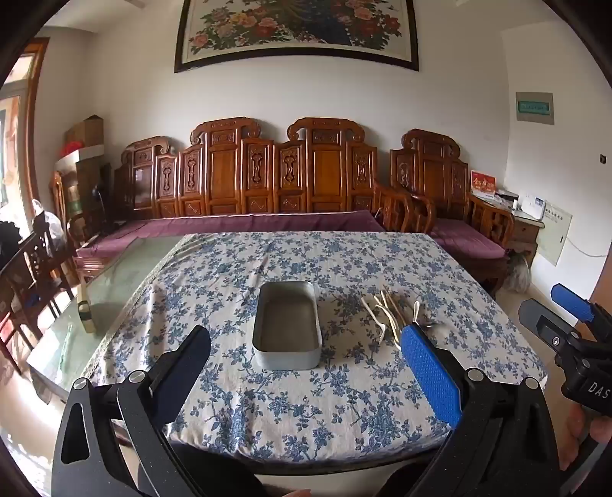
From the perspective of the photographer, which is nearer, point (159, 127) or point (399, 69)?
point (399, 69)

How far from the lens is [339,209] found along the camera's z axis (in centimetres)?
154.8

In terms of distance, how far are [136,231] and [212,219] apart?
1.848 feet

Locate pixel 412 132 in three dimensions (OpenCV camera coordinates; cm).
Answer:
(76.2, -91.9, 138.0)

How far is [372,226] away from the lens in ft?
4.271

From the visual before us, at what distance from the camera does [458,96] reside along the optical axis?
1230 millimetres

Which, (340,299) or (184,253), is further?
(184,253)

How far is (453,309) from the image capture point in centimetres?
52.0

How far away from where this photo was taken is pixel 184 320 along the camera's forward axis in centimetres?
48.5

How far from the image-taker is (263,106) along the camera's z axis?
134.2cm

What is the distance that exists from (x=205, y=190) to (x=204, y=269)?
3.366 ft

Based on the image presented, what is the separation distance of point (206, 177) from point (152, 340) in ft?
4.411

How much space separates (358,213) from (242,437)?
1422mm

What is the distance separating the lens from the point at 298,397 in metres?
0.339

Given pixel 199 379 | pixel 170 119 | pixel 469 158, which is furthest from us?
pixel 469 158

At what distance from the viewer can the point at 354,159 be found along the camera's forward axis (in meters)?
1.454

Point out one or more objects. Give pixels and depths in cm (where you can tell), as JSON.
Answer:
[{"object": "glass-topped table", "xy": [115, 279]}, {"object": "grey rectangular tin", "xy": [286, 329], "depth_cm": 48.0}]

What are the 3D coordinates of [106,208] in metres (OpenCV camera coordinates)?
(-1.532, -0.399, 1.299)
